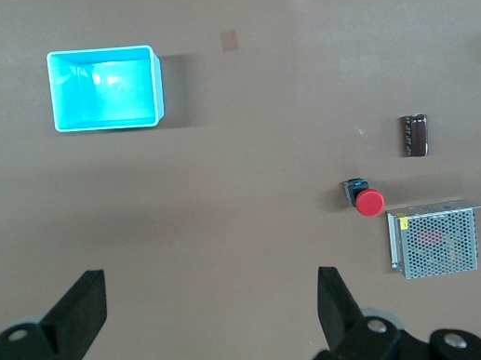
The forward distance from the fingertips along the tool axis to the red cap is 0.324m.
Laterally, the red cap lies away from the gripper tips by 0.191m to the right.
